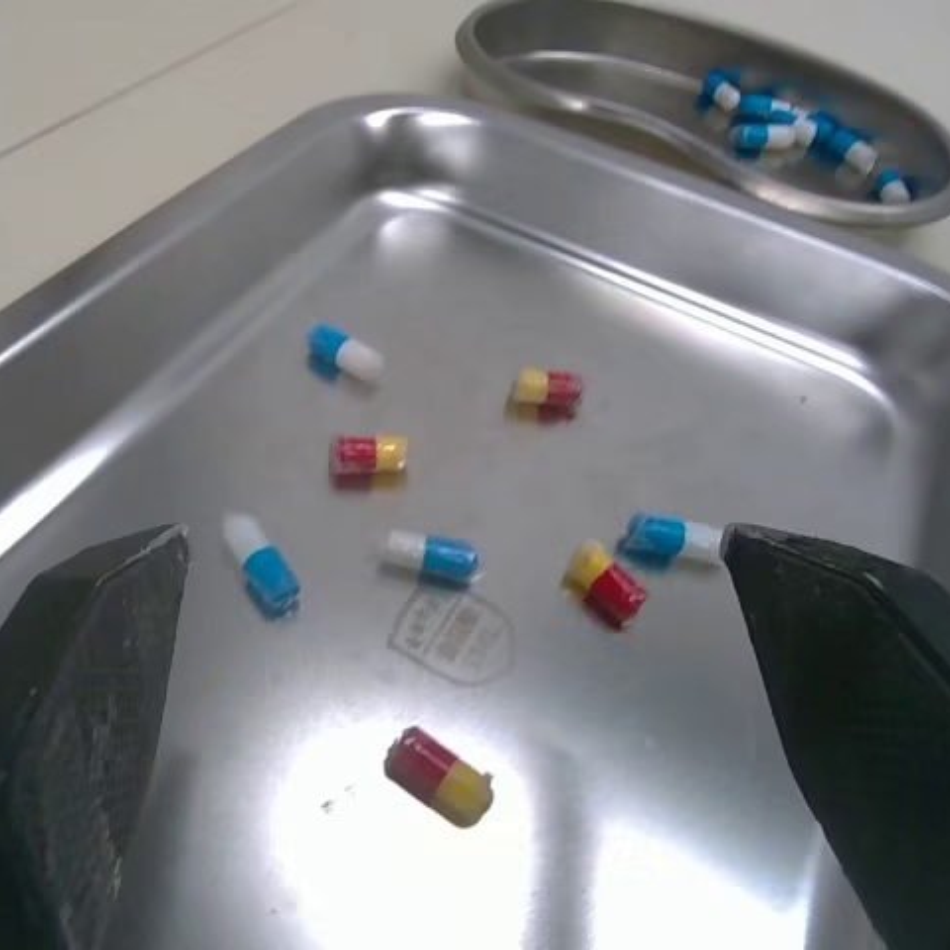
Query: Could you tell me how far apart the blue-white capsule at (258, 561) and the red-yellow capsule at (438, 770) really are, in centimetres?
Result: 5.0 cm
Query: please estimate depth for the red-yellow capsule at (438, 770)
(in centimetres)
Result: 12.8 cm
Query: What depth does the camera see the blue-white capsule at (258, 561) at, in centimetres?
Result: 14.8 cm
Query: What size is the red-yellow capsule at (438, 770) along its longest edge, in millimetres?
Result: 18 mm
